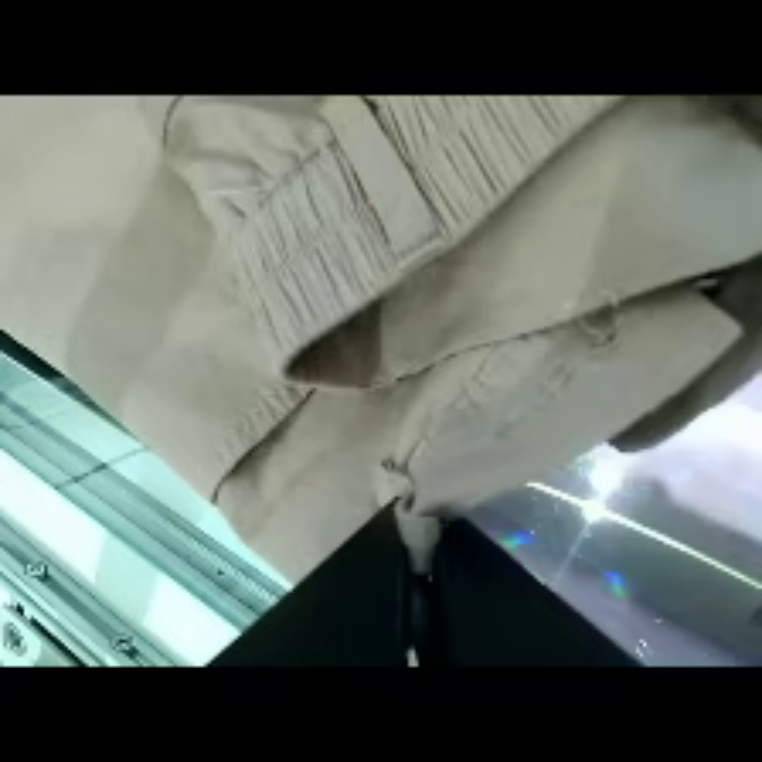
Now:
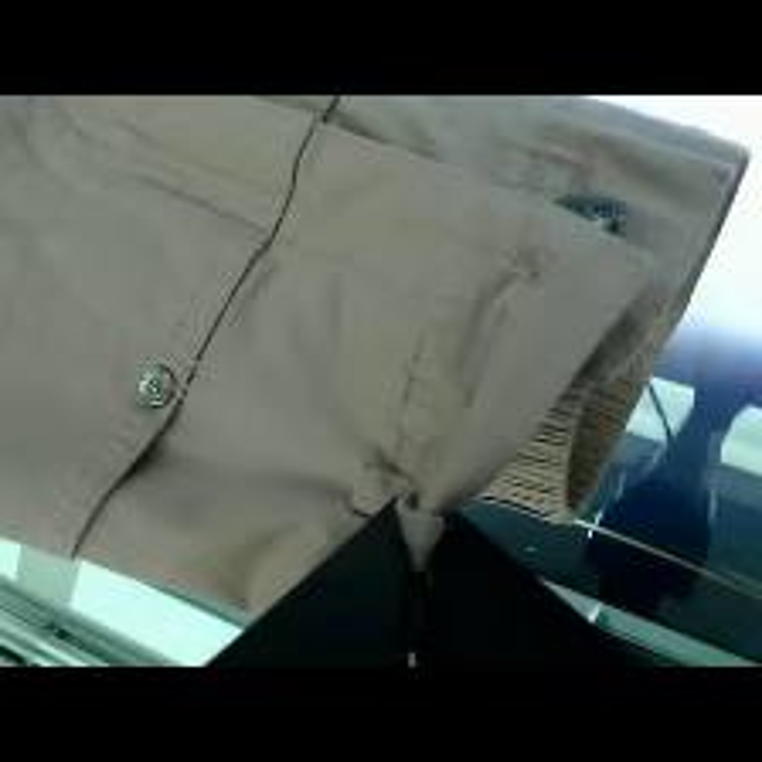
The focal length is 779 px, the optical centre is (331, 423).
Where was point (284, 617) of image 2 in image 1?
on the gripper
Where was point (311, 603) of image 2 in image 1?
on the gripper
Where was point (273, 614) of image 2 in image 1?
on the gripper
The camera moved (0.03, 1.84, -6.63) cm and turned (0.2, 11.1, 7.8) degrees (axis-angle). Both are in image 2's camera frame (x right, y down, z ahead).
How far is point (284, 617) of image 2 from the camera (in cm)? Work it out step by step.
Match in image 1: it moves with the camera, so can't triangulate
Depth ~ 11.1 cm
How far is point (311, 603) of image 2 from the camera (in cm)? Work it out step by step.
Match in image 1: it moves with the camera, so can't triangulate
Depth ~ 11.5 cm
